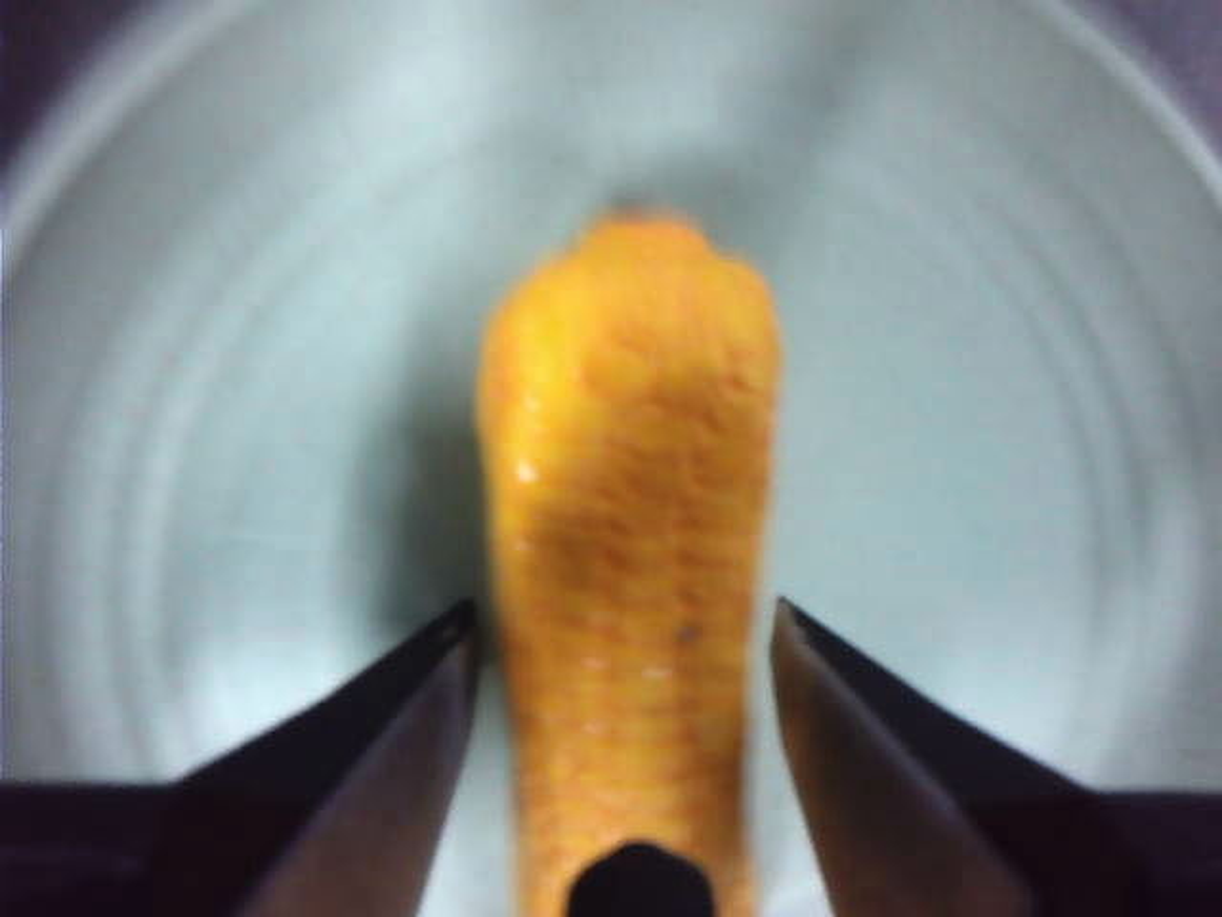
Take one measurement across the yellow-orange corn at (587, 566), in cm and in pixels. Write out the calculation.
Physical span ≈ 3.4 cm
Edges: (491, 566), (758, 566)
Span in the image = 758 - 491 = 267 px
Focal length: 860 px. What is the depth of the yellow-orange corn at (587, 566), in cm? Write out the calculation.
Depth = focal length × physical span / span in the image = 860 × 3.4 / 267 = 11.0 cm
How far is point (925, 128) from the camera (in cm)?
12.8
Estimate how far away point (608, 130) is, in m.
0.12
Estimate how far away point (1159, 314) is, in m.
0.13
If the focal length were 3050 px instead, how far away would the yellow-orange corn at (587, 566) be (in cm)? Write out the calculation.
Depth = focal length × physical span / span in the image = 3050 × 3.4 / 267 = 38.8 cm
